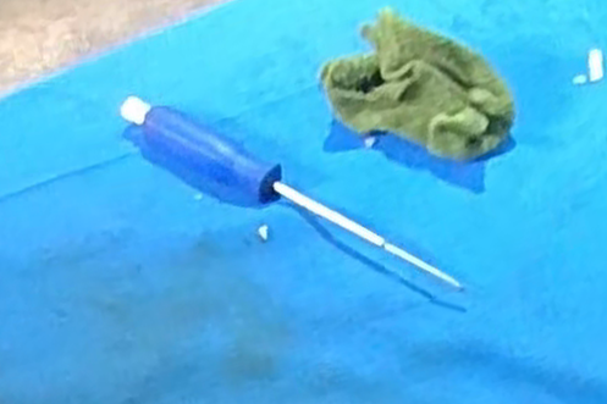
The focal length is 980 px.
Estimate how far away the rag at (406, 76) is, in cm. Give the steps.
Edge pixels: (324, 65), (509, 144)
Physical size ≈ 9.9 cm
Size in the image = √((509 − 324)² + (144 − 65)²) = 201 px
Depth = focal length × physical size ÷ size in the image = 980 × 9.9 ÷ 201 = 48.3 cm
